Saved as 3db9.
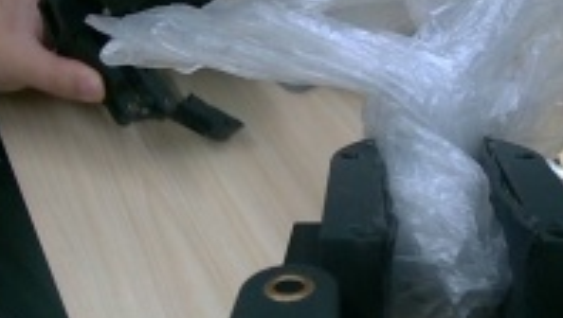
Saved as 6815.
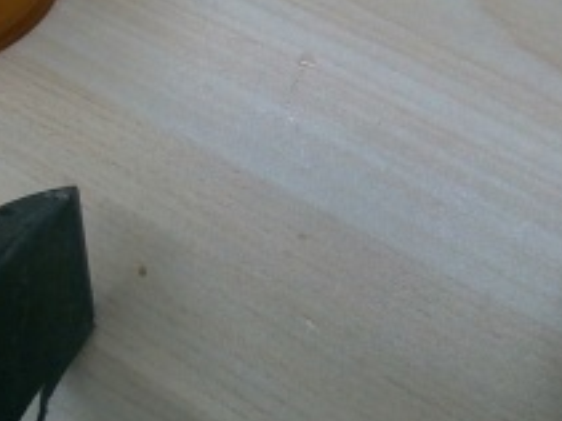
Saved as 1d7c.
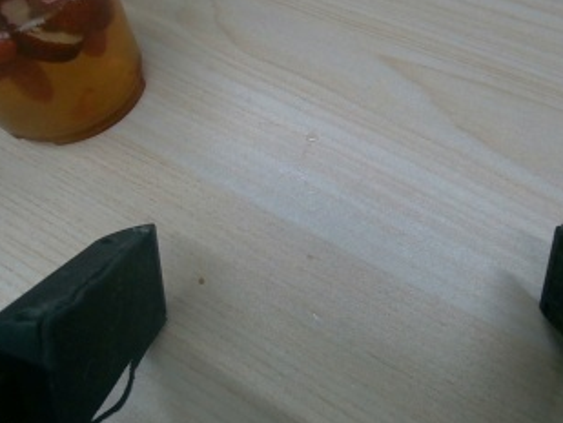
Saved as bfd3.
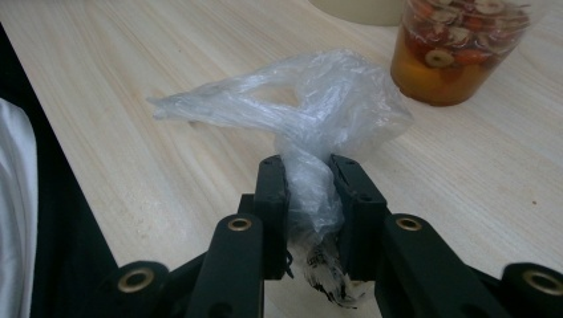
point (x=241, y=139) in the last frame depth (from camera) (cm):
16.3
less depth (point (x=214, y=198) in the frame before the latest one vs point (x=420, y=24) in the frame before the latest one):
point (x=214, y=198) in the frame before the latest one
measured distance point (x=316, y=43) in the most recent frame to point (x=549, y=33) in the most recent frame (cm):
14.1
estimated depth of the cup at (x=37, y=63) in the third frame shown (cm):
10.0
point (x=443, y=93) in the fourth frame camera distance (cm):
14.8
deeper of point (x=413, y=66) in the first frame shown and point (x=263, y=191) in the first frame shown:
point (x=263, y=191) in the first frame shown
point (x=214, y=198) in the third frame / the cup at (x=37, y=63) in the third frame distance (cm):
5.3
